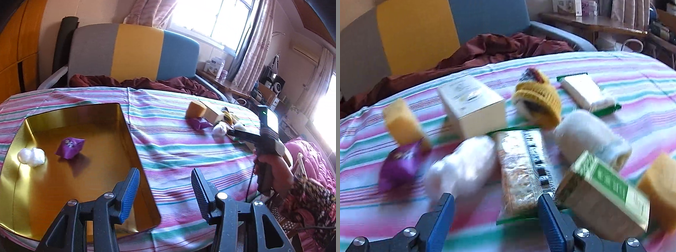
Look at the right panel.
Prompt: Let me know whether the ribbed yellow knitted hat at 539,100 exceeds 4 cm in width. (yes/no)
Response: yes

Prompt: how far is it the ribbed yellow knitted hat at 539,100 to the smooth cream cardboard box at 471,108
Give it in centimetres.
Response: As the crow flies, the ribbed yellow knitted hat at 539,100 to the smooth cream cardboard box at 471,108 is 7.9 cm.

